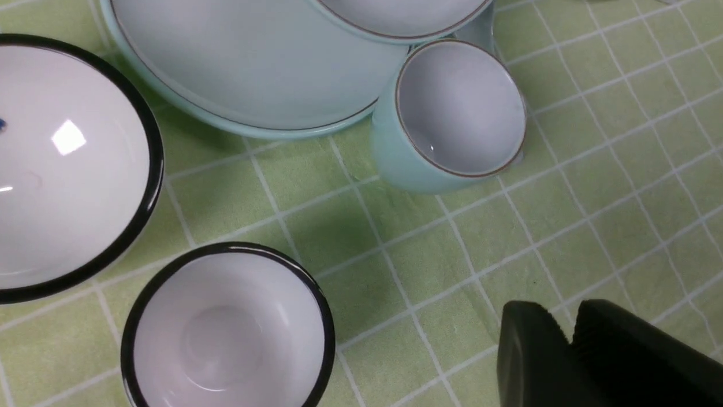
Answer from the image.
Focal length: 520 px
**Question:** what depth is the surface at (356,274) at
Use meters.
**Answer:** 0.294 meters

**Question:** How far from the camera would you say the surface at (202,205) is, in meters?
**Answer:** 0.278 meters

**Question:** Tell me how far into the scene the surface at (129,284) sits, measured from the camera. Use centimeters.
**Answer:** 25.7 centimeters

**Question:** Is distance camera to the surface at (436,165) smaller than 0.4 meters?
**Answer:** Yes

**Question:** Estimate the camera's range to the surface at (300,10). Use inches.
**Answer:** 12.7 inches

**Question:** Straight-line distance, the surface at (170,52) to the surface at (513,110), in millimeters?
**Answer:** 191 millimeters

